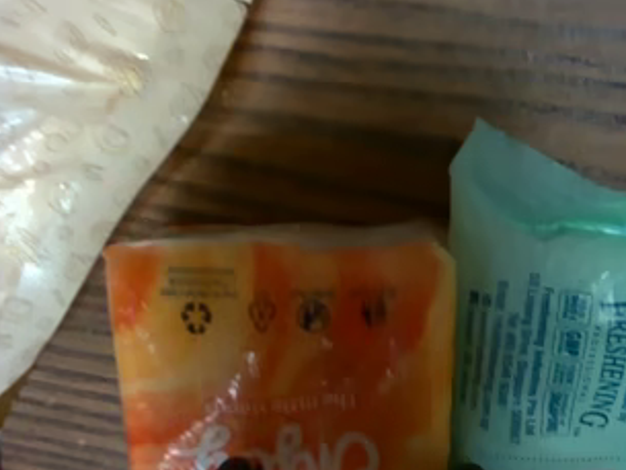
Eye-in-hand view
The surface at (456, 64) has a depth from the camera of 10.9 cm.
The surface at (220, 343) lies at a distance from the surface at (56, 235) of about 3.9 cm.
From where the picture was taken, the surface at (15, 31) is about 9.7 cm away.
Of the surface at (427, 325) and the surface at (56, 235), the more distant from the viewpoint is the surface at (56, 235).
